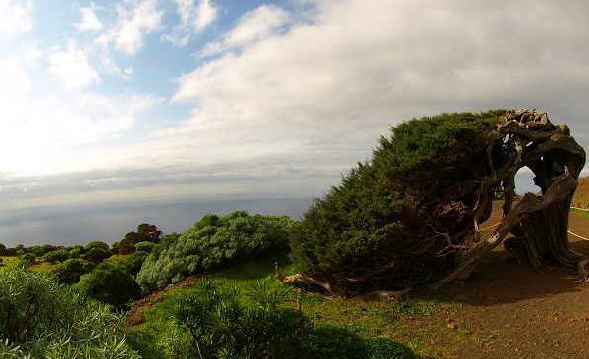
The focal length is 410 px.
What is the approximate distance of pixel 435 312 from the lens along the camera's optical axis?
10.6 m

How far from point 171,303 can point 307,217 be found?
256 inches

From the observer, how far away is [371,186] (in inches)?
478

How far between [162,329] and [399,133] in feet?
29.0

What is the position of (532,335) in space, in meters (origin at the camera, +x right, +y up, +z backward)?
(5.19, -3.42, -8.87)

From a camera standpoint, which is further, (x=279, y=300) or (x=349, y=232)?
(x=349, y=232)

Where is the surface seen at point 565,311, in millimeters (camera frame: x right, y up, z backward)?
(6690, -3259, -10040)

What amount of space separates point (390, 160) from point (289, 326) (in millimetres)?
6632

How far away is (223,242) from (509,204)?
33.8ft

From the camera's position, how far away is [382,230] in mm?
11081

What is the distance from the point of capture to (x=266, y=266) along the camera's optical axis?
52.3 feet

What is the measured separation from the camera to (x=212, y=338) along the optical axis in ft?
22.0

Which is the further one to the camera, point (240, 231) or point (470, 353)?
point (240, 231)

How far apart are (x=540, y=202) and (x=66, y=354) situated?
13.5 metres

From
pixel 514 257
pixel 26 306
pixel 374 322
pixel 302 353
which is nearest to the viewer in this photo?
pixel 26 306

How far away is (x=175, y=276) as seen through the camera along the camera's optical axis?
51.5 feet

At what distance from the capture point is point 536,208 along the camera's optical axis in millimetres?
12886

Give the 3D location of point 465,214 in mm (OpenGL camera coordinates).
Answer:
(5358, -1096, -12768)

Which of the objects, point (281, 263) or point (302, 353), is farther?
point (281, 263)

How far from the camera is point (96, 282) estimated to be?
13.3 metres

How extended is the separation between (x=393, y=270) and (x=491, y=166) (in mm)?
4414

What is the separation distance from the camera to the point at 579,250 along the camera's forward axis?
49.3 ft

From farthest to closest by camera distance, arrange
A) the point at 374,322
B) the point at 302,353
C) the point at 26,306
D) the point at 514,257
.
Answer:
the point at 514,257, the point at 374,322, the point at 302,353, the point at 26,306
